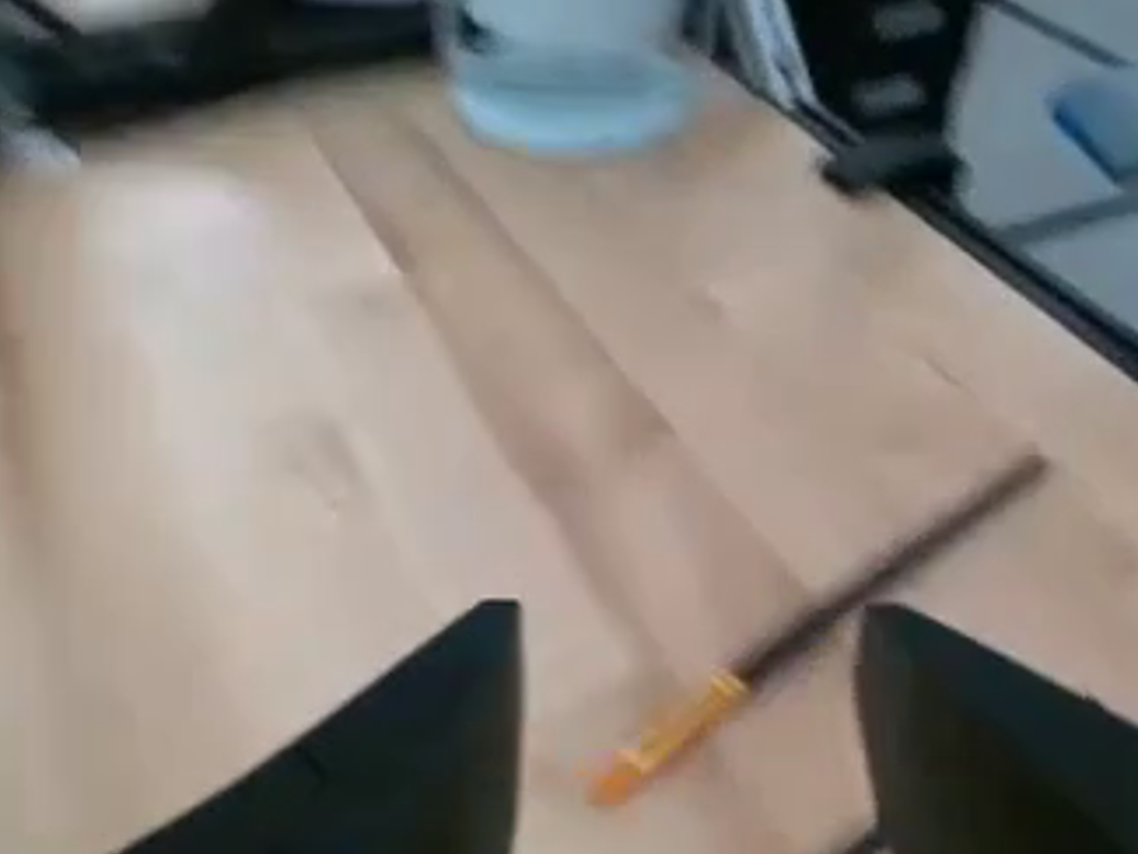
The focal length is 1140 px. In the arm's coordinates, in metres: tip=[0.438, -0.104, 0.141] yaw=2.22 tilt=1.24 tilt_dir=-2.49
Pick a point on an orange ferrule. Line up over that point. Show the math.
Orange ferrule: at (670, 743)
Spot straight below the gripper: below the image
Gap right in the image ~ 0.005 m
Gap up in the image ~ 0.093 m
Image right, in the arm's axes = (cos(yaw), sin(yaw)) = (cos(2.22), sin(2.22)) = (-0.605, 0.797)
Image up, in the arm's axes = (-sin(yaw), cos(yaw)) = (-0.797, -0.605)
Move = gap right * image right + gap up * image up = 0.005 * (-0.605, 0.797) + 0.093 * (-0.797, -0.605) = (-0.077, -0.052) m
New position = tip + move = (0.438, -0.104) + (-0.077, -0.052) = (0.361, -0.156) m
Length of the move = sqrt((-0.077)**2 + (-0.052)**2) = 0.093 m
Lined up before moving (within 0.02 m)? 0.093 >= 0.02, so no
